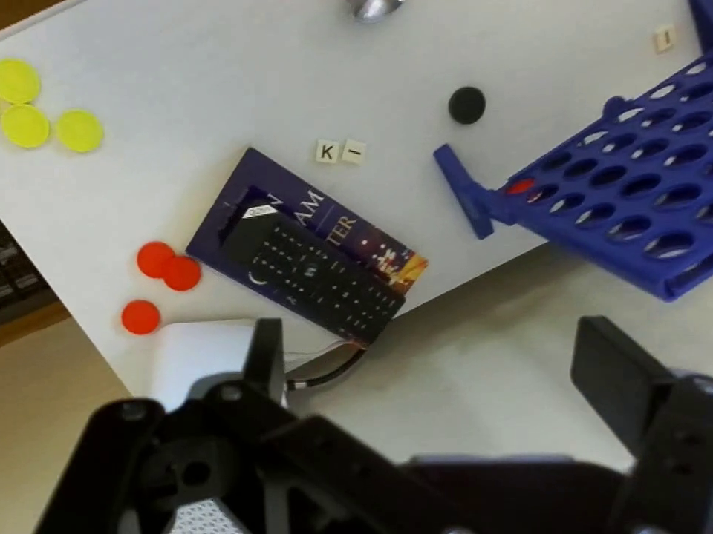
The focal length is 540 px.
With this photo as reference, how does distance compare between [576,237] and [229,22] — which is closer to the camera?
[576,237]

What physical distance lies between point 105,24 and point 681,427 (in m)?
0.438

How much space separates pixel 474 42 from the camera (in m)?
0.471

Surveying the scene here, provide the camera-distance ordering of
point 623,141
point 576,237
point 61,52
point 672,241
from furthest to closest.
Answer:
point 623,141 > point 61,52 > point 576,237 > point 672,241

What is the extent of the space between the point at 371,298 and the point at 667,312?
0.850 feet

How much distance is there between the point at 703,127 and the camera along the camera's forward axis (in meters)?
0.387

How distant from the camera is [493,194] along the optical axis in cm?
46.1

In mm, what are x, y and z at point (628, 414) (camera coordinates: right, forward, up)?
(66, 136, -36)

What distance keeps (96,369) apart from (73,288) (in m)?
0.497

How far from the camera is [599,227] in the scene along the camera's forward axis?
0.359m

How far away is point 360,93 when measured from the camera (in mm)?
462

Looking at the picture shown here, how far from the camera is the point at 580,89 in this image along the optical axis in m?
0.509

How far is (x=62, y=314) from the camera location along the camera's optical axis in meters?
1.076

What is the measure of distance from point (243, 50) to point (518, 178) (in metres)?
0.248

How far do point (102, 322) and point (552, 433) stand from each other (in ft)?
1.254

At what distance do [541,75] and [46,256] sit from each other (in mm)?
454

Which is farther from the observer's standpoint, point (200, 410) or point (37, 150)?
point (37, 150)

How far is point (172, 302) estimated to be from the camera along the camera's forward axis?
0.480 meters

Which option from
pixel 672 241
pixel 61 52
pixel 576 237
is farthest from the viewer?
pixel 61 52

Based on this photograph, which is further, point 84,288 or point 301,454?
point 84,288

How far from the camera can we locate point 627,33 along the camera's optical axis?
50.1 centimetres

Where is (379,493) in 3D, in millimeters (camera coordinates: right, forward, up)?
(3, 80, -33)

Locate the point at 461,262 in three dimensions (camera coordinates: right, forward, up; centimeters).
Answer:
(10.3, 54.1, 0.4)
